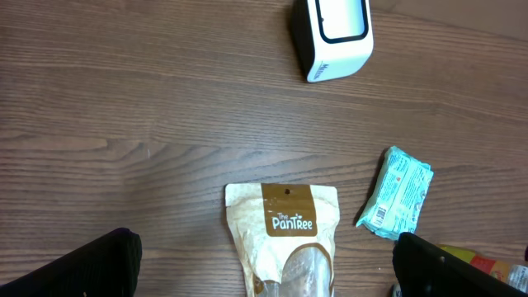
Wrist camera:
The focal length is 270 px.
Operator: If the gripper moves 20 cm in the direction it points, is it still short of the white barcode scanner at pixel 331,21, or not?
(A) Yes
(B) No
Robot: A
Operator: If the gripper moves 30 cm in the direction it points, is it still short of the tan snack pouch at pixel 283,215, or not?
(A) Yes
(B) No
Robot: B
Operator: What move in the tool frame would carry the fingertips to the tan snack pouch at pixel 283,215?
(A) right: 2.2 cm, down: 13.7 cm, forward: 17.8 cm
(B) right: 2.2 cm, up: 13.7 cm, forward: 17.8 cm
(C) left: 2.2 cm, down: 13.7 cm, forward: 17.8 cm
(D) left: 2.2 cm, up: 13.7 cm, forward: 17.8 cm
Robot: A
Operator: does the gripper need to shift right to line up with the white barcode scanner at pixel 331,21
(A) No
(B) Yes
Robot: B
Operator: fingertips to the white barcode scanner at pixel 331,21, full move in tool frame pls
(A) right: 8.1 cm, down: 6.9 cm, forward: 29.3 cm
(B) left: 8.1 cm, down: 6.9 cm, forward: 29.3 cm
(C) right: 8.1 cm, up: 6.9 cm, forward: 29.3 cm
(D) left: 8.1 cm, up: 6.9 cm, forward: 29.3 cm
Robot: C
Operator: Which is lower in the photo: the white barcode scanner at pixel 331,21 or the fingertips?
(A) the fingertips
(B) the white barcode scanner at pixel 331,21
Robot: A
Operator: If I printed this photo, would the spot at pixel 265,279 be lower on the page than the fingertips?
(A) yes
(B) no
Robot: A
